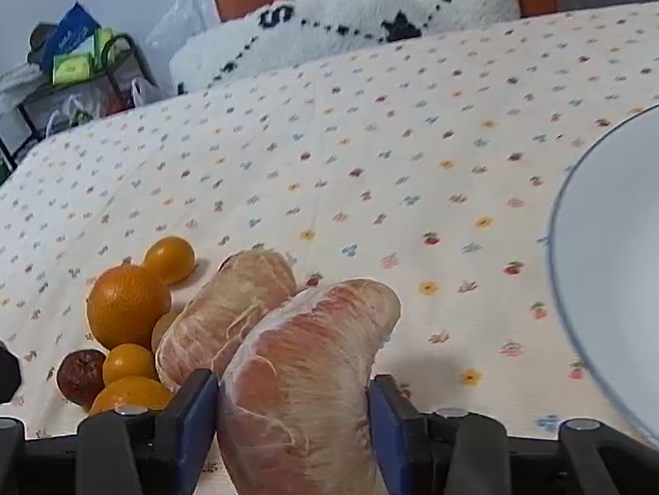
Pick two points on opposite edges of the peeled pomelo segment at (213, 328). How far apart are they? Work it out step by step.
True span ≈ 7.0 cm
Endpoints: (166, 382), (279, 254)
Apparent span = √((279 − 166)² + (382 − 254)²) = 171 px
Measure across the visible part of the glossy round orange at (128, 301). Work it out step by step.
True span ≈ 3.9 cm
Endpoints: (104, 346), (147, 269)
Apparent span = √((147 − 104)² + (346 − 269)²) = 88 px
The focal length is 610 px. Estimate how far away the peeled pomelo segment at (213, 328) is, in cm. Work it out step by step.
Distance from the camera = focal length × true span ÷ apparent span = 610 × 7.0 ÷ 171 = 25.0 cm
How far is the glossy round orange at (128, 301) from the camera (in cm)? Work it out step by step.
Distance from the camera = focal length × true span ÷ apparent span = 610 × 3.9 ÷ 88 = 27.0 cm
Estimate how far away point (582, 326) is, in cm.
16.3
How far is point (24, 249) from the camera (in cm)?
39.9
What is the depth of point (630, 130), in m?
0.22
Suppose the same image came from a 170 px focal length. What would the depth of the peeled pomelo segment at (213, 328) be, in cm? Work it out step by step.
Distance from the camera = focal length × true span ÷ apparent span = 170 × 7.0 ÷ 171 = 7.0 cm
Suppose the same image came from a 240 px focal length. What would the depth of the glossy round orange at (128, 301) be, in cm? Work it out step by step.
Distance from the camera = focal length × true span ÷ apparent span = 240 × 3.9 ÷ 88 = 10.6 cm
